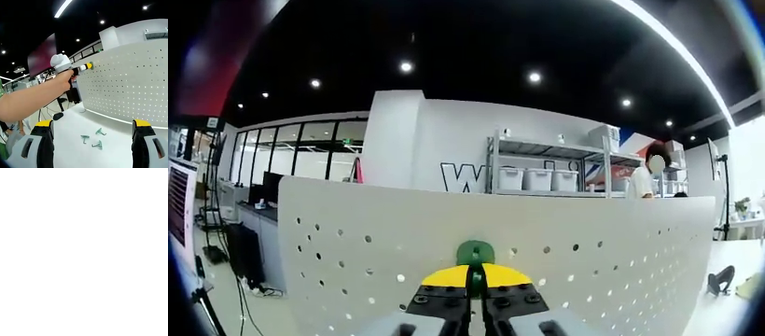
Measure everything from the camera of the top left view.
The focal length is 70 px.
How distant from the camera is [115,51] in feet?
0.855

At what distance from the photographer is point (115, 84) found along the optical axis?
0.310m

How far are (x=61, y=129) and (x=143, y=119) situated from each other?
462mm

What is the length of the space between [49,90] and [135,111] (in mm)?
353

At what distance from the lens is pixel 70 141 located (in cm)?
28.5

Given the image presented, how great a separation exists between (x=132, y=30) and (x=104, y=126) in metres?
2.909

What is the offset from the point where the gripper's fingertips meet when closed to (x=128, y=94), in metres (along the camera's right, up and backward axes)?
(0.160, 0.017, -0.143)

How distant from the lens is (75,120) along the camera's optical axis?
46.2cm

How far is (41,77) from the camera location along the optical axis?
5206 mm

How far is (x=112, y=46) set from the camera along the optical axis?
7.380 ft

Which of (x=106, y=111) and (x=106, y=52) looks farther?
(x=106, y=111)

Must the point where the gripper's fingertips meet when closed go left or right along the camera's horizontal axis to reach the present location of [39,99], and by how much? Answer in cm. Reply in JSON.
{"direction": "left", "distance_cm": 16.4}

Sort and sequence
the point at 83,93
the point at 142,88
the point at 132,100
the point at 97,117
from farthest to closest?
the point at 83,93, the point at 97,117, the point at 132,100, the point at 142,88

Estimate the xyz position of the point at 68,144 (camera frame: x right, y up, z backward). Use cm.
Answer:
(-8.5, -28.8, -26.4)

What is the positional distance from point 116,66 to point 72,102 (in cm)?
281.1

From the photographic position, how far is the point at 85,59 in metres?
0.409

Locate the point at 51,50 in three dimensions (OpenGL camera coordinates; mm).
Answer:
(-328, 325, -623)

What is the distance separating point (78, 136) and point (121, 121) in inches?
9.73

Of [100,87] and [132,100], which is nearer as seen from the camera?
[132,100]

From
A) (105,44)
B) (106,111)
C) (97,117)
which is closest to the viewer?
(106,111)

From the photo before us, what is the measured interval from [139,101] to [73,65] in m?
0.469

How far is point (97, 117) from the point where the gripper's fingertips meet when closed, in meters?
0.351

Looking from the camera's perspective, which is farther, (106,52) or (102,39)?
(102,39)

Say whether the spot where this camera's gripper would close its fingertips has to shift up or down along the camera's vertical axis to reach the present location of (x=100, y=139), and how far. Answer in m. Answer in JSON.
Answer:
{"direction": "down", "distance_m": 0.191}

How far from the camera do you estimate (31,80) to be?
4.870 metres

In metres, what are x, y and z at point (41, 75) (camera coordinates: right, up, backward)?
(-3.488, 0.681, -5.250)

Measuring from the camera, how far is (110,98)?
1.149 ft
